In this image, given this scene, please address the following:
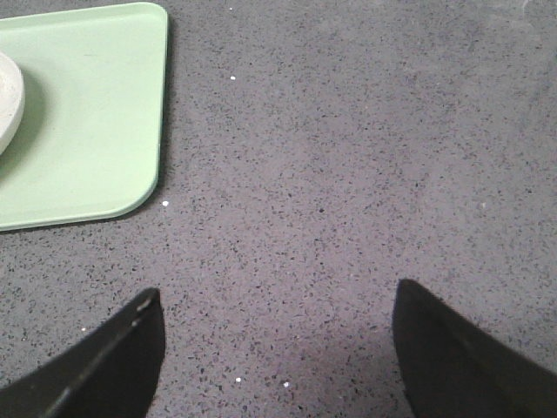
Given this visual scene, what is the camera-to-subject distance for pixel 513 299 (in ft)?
0.879

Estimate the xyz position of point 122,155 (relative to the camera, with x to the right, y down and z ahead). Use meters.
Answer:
(-0.126, -0.036, 0.354)

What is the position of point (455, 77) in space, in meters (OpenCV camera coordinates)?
(0.158, -0.107, 0.381)

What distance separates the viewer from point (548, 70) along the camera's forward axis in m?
0.377

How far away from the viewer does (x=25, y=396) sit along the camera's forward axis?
2.65 inches

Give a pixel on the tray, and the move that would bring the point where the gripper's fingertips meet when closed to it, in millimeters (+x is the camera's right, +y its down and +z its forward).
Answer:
(88, 104), offset (-173, -117, 274)

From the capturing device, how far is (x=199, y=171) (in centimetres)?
34.1

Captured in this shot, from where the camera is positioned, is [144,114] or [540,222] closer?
[540,222]

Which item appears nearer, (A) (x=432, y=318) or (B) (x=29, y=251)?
(A) (x=432, y=318)

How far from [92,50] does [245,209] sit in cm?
25.3

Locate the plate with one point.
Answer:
(7, 97)

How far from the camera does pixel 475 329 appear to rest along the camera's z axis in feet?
0.287

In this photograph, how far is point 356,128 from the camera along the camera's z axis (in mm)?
355

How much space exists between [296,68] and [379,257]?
0.203m

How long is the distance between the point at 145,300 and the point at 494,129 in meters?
0.327

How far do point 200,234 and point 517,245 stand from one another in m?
0.216

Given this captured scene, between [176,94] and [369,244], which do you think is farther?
[176,94]

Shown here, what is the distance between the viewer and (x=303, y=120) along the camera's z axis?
365 millimetres

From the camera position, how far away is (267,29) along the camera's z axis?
43.9 cm
